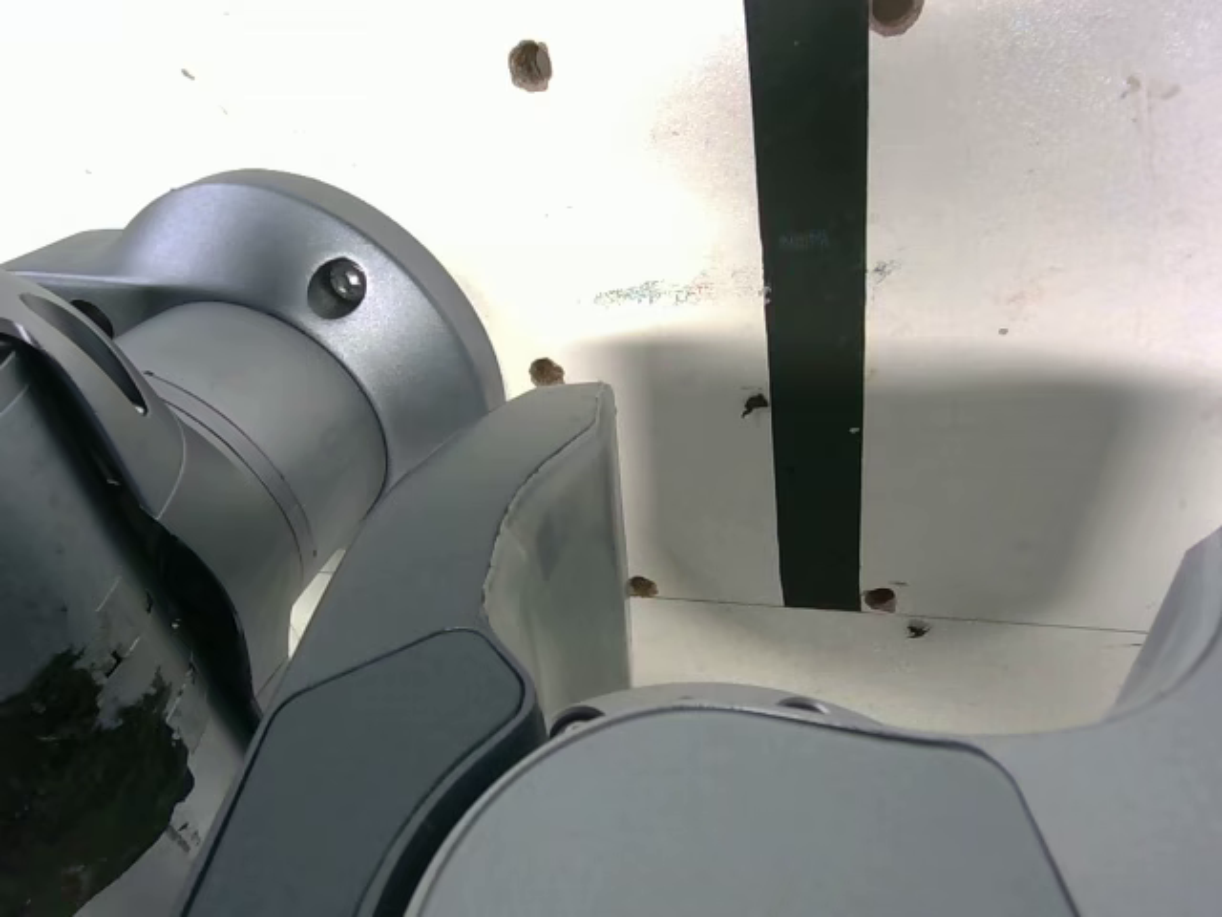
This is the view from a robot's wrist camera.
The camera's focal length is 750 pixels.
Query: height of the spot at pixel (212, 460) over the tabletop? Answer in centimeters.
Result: Its height is 6.3 centimetres.
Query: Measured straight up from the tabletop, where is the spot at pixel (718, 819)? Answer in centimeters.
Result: It's 11.9 centimetres up.
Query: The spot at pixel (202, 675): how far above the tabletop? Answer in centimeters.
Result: Its height is 8.6 centimetres.
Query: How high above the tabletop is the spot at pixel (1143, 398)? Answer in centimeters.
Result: It's 0.0 centimetres up.
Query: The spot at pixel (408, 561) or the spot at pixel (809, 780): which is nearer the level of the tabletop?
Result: It's the spot at pixel (408, 561).
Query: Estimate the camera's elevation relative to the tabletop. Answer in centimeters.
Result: It's 14.8 centimetres up.
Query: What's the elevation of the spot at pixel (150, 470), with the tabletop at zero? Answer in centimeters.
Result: Its height is 7.6 centimetres.
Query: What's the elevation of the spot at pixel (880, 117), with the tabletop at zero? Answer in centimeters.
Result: Its height is 0.0 centimetres.
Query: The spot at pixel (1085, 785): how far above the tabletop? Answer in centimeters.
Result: It's 11.1 centimetres up.
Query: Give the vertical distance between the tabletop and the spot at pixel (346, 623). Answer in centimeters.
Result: Its height is 10.4 centimetres.
